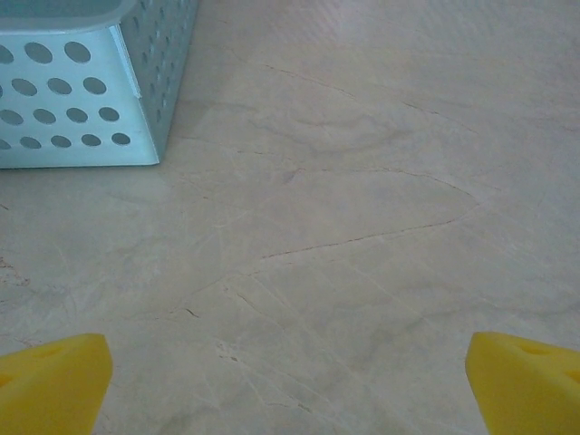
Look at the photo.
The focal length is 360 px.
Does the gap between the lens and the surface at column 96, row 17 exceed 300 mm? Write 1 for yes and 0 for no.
0

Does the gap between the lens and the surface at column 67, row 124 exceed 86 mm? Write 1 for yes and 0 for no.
1

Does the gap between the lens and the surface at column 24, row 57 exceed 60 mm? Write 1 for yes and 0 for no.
1

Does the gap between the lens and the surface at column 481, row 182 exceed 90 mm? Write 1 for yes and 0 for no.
1

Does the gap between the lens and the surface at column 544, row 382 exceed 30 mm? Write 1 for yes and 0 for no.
1

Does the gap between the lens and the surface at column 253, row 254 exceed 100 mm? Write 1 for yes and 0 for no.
1

